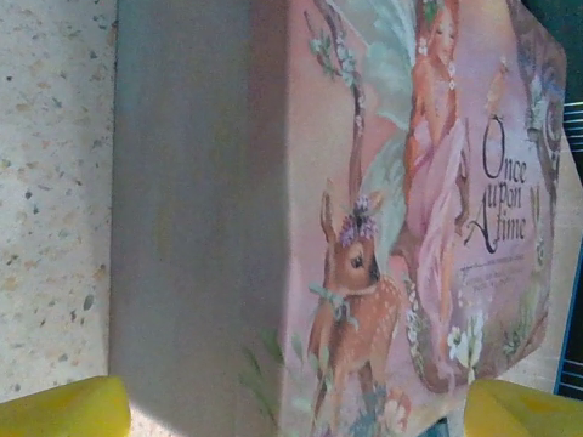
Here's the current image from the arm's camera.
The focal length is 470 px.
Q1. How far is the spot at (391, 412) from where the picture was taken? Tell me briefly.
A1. That's 6.0 inches.

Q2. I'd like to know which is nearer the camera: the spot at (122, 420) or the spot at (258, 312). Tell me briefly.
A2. The spot at (122, 420), it seems.

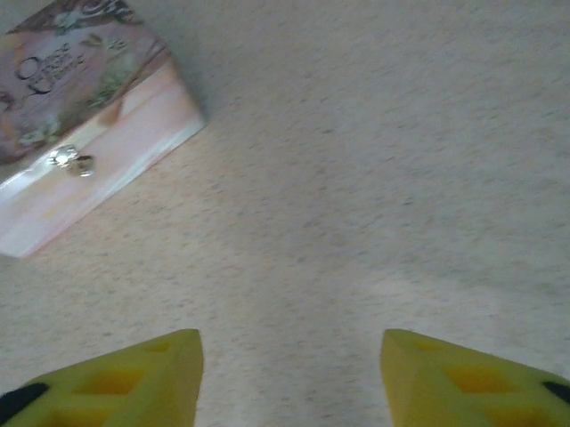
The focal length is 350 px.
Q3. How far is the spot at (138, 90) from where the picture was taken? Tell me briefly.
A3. That's 11.3 inches.

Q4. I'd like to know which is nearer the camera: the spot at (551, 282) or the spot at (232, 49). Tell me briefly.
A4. The spot at (551, 282), it seems.

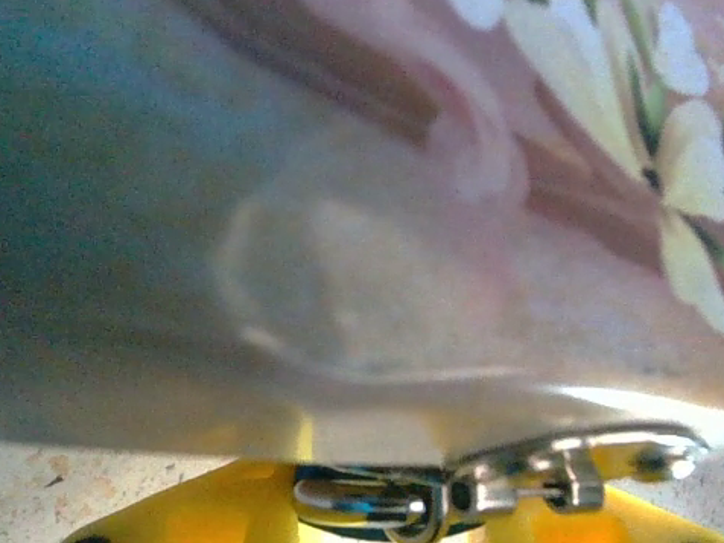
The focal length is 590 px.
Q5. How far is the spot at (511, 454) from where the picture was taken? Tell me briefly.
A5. That's 2.7 inches.

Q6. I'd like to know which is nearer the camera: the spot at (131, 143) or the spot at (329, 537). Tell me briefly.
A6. The spot at (131, 143), it seems.

